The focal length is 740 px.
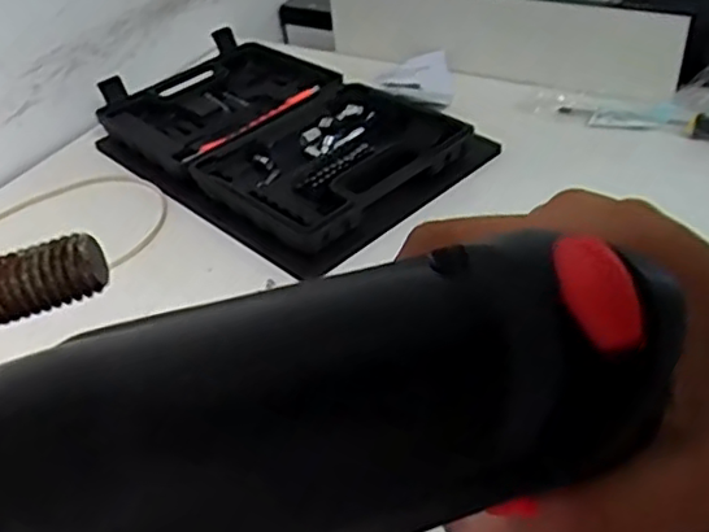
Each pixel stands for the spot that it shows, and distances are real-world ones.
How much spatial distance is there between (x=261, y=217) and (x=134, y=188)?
0.158 metres

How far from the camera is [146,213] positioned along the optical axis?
669mm

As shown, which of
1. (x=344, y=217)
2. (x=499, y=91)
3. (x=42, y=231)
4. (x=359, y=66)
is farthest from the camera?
(x=359, y=66)

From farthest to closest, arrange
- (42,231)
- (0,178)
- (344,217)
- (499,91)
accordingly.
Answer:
(499,91) > (0,178) > (42,231) > (344,217)

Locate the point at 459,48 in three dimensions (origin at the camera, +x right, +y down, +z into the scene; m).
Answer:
(0.111, -0.230, 0.780)

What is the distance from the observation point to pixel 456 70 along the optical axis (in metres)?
0.813

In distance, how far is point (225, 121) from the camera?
0.759 metres

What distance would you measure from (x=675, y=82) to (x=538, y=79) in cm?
13.4

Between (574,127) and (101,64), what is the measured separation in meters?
0.501

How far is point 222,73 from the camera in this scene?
80.0 centimetres

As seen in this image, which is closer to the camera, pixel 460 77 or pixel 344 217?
pixel 344 217

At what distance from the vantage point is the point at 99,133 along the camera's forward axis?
30.13 inches

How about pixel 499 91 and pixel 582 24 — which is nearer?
pixel 582 24

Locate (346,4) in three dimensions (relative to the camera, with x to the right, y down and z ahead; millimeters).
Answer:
(-10, -298, 839)

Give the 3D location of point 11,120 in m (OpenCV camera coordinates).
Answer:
(-0.331, -0.141, 0.710)

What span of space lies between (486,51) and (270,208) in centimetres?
32.3

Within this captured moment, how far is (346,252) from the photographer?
59.3 centimetres

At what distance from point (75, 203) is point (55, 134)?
0.108 m

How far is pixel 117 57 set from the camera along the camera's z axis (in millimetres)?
836

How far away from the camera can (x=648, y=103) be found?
2.348ft

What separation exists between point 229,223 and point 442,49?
328 millimetres

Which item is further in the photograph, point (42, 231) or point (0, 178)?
point (0, 178)

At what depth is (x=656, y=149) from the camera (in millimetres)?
680
